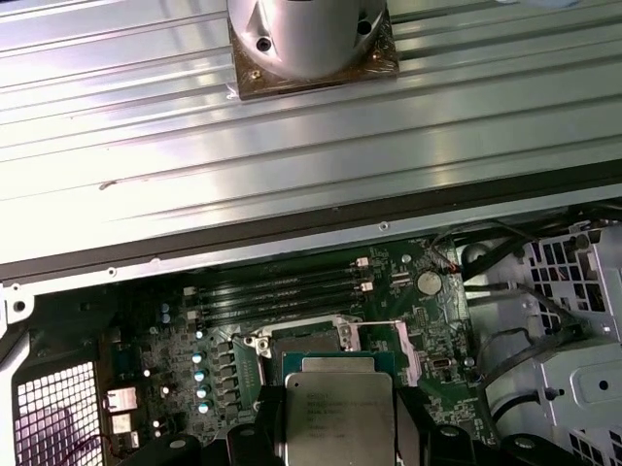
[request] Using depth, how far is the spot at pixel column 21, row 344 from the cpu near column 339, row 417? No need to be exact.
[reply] about 18 cm
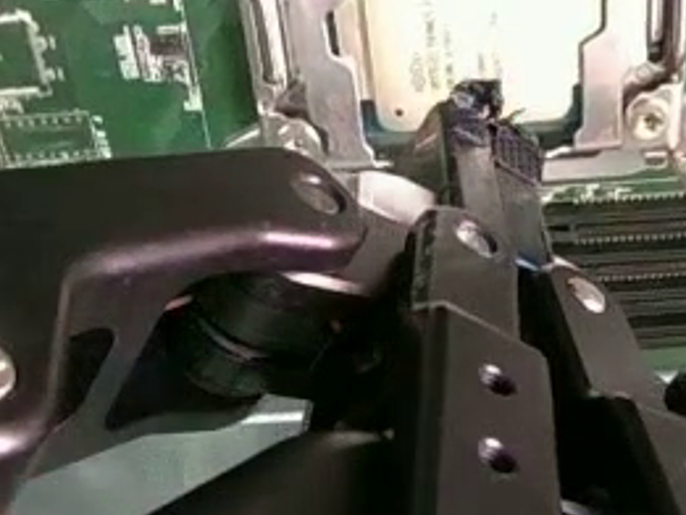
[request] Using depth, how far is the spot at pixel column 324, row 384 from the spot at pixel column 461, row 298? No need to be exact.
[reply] about 2 cm
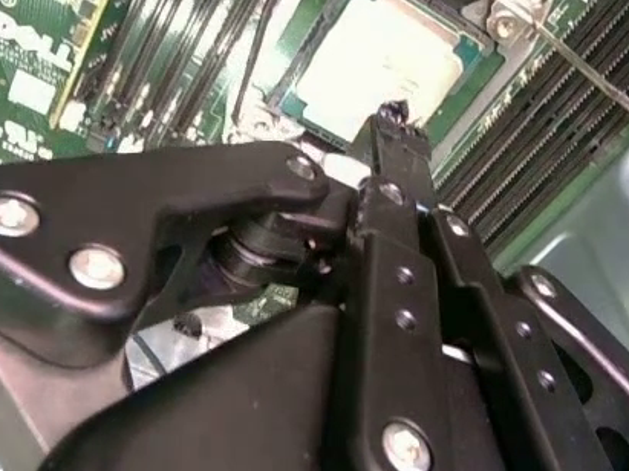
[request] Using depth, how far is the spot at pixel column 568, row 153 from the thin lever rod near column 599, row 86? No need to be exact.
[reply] about 3 cm
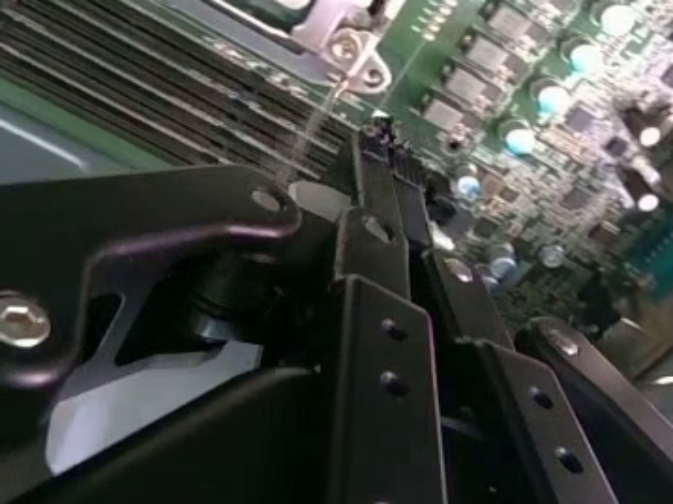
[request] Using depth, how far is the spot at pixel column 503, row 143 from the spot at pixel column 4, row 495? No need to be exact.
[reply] about 18 cm
